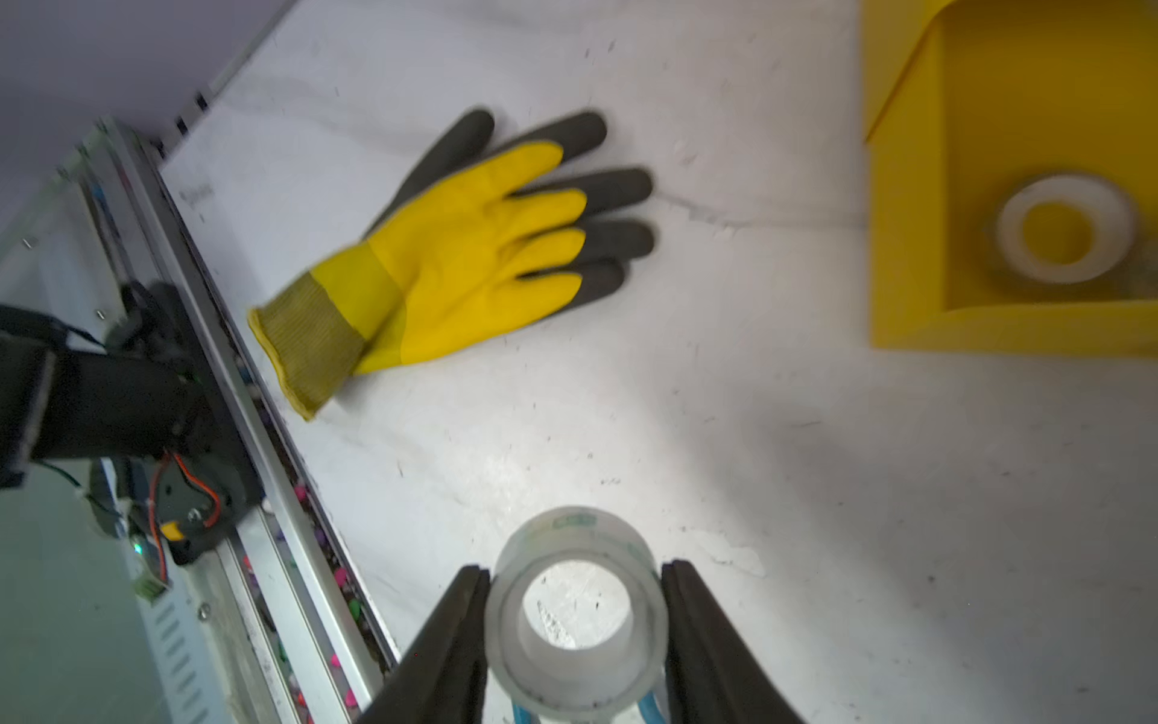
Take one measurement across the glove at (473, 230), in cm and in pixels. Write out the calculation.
True size ~ 22.7 cm
Edge pixels: (249, 323), (621, 169)
Size in pixels = sqrt((621 - 249)**2 + (323 - 169)**2) = 403 px
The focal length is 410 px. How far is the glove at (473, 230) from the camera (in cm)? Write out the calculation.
Depth = focal length * true size / size in pixels = 410 * 22.7 / 403 = 23.1 cm
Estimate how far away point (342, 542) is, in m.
0.24
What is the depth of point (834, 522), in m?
0.17
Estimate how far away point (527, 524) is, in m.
0.09
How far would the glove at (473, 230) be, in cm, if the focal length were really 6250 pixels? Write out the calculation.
Depth = focal length * true size / size in pixels = 6250 * 22.7 / 403 = 352.0 cm
